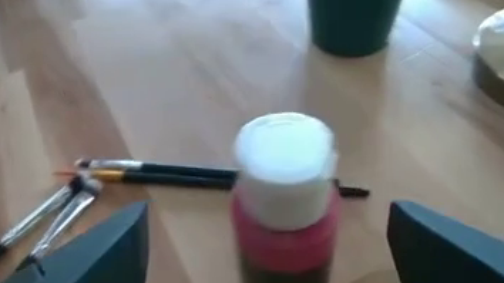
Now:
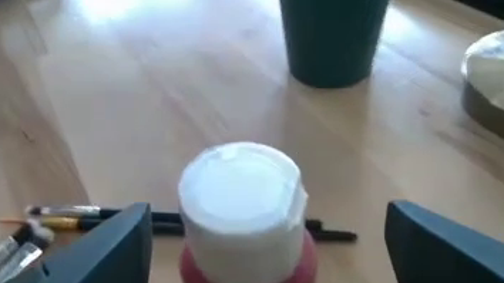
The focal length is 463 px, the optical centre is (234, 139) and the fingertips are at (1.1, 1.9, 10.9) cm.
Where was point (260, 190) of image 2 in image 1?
[300, 150]
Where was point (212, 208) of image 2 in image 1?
[264, 163]
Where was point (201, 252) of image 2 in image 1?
[248, 195]
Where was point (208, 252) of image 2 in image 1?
[254, 196]
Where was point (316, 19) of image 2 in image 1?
out of view
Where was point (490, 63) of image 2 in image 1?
[501, 37]
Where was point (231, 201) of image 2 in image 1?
[276, 156]
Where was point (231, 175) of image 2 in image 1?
[277, 137]
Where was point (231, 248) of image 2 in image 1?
[273, 194]
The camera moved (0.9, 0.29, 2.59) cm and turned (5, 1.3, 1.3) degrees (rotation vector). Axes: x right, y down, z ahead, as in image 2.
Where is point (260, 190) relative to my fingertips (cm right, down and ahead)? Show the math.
Match in image 1: (300, 150)
Lens distortion: small
With the camera's turn undone = (300, 150) rotated by (-5, -1.3, -1.3) degrees = (290, 189)
Shift in x = 290 - 260 = 30 px
Pixels from centre = 290 - 234 = 56 px
Depth = (focal length * move right - pixels from centre * move ahead) / shift = (463 * 0.9 - 56 * 2.59) / 30 = (416.7 - 145.04) / 30 = 271.66 / 30 = 9.1 cm
Right of the camera = (x - centre x) * depth / focal length = (260 - 234) * 9.1 / 463 = 0.5 cm
Down from the camera = (y - centre y) * depth / focal length = (190 - 139) * 9.1 / 463 = 1.0 cm
From the fingertips = (right, down, depth) - fingertips = (0.5, 1.0, 9.1) - (1.1, 1.9, 10.9) = (-0.6, -0.9, -1.8) cm
Between the fingers? maybe
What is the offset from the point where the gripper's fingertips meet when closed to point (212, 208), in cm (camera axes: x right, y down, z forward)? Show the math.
Match in image 1: (264, 163)
Lens distortion: small
With the camera's turn undone = (264, 163) rotated by (-5, -1.3, -1.3) degrees = (255, 203)
Shift in x = 255 - 212 = 43 px
Pixels from centre = 255 - 234 = 21 px
Depth = (focal length * move right - pixels from centre * move ahead) / shift = (463 * 0.9 - 21 * 2.59) / 43 = (416.7 - 54.39) / 43 = 362.31 / 43 = 8.4 cm
Right of the camera = (x - centre x) * depth / focal length = (212 - 234) * 8.4 / 463 = -0.4 cm
Down from the camera = (y - centre y) * depth / focal length = (208 - 139) * 8.4 / 463 = 1.3 cm
From the fingertips = (right, down, depth) - fingertips = (-0.4, 1.3, 8.4) - (1.1, 1.9, 10.9) = (-1.5, -0.6, -2.5) cm
Between the fingers? maybe
